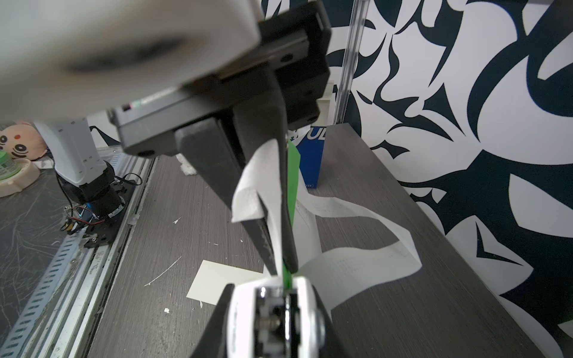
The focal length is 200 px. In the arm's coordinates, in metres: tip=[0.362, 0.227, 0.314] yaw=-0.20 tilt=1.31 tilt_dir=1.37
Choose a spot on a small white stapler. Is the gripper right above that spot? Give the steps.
Small white stapler: pixel (275, 316)
Going straight down, the gripper lands: below the picture
Gap right in the picture ≈ 0.000 m
Gap up in the picture ≈ -0.014 m (measured parallel to the ground, though from here the point appears above the landing spot)
Picture right, in the arm's axes = (cos(yaw), sin(yaw)) = (cos(-0.20), sin(-0.20)) = (0.980, -0.199)
Picture up, in the arm's axes = (-sin(yaw), cos(yaw)) = (0.199, 0.980)
Move = gap right · picture right + gap up · picture up = 0.000 · (0.980, -0.199) + (-0.014) · (0.199, 0.980) = (-0.003, -0.014) m
New position = tip + move = (0.362, 0.227) + (-0.003, -0.014) = (0.359, 0.213) m
Distance to move = √((-0.003)² + (-0.014)²) = 0.014 m
Lined up (within 0.02 m)? 0.014 < 0.02, so yes
